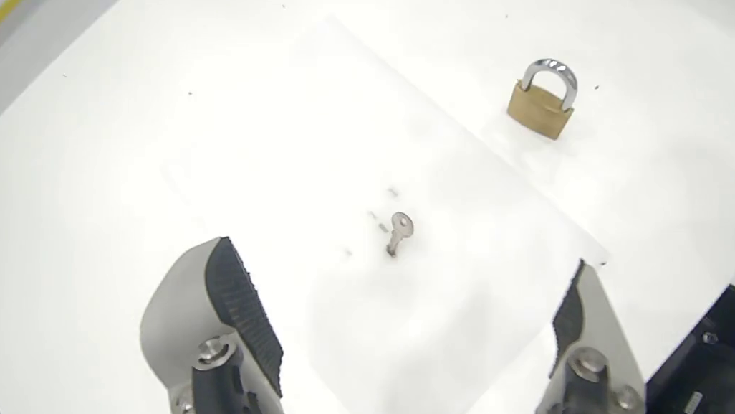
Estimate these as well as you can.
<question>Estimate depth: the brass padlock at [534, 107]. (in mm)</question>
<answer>242 millimeters</answer>
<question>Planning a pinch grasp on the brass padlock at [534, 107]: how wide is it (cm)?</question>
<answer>4.2 centimeters</answer>
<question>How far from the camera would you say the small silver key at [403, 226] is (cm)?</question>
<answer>24.9 centimeters</answer>
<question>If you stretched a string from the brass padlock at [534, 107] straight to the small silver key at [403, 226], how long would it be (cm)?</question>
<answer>12.6 centimeters</answer>
